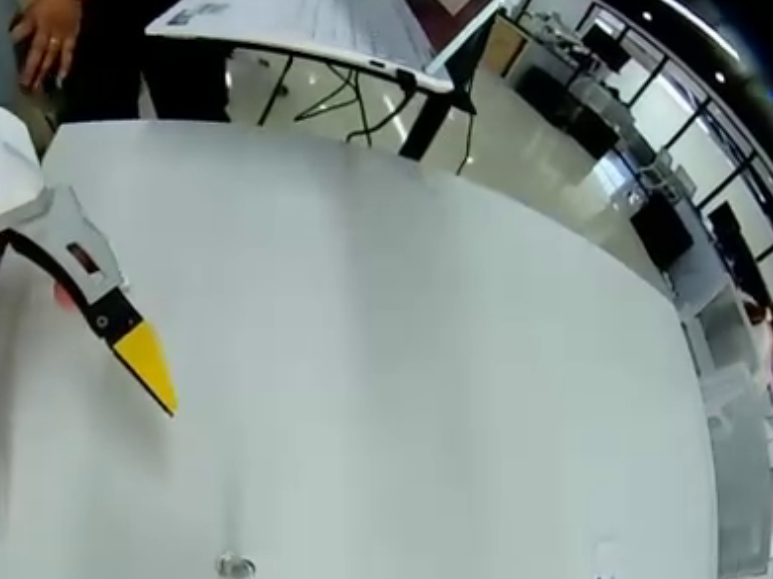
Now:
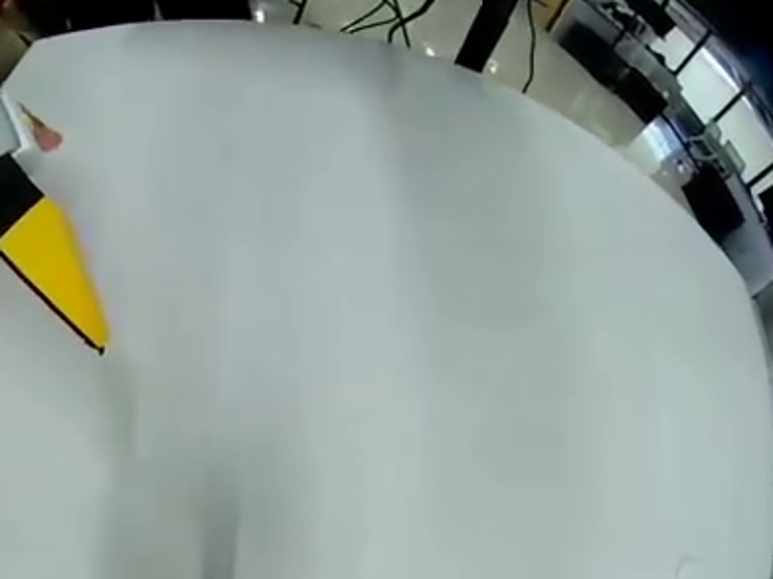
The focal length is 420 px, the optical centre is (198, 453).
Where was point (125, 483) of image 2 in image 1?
[162, 483]
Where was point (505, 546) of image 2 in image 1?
[423, 521]
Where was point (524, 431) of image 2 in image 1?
[433, 443]
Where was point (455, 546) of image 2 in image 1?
[385, 521]
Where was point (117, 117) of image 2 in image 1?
[137, 211]
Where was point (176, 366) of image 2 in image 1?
[194, 406]
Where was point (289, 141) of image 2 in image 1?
[265, 239]
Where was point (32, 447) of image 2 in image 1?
[94, 460]
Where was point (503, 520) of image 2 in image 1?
[420, 503]
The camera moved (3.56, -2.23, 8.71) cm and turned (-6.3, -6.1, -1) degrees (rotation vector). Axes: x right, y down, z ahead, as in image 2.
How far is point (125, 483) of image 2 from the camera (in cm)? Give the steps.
Same point in image 1: (162, 483)
Lens distortion: small
With the camera's turn undone = (162, 483) rotated by (6.3, 6.1, 1) degrees = (207, 436)
Shift in x = 207 - 125 = 82 px
Pixels from centre = 207 - 198 = 9 px
Depth = (focal length * move right - pixels from centre * move ahead) / shift = (420 * 3.56 - 9 * 8.71) / 82 = (1495.2 - 78.39) / 82 = 1416.81 / 82 = 17.3 cm
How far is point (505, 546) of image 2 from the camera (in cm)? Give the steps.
Same point in image 1: (423, 521)
Lens distortion: too large to triangulate
Estimated depth ≈ 16.0 cm
